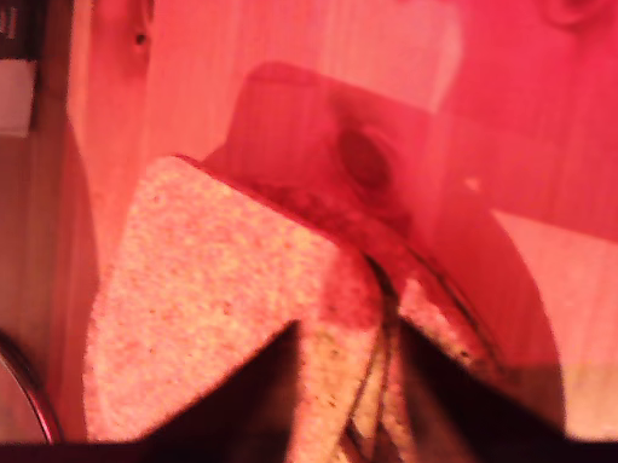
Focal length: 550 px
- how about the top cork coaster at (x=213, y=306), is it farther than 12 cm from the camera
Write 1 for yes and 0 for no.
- 1
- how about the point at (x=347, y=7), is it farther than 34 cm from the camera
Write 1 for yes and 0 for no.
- 0
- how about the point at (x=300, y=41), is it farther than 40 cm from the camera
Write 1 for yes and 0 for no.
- 0
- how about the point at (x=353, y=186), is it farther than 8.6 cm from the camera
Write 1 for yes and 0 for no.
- 1
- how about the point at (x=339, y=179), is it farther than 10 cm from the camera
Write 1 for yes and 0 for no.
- 1
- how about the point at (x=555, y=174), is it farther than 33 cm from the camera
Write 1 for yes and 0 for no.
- 0
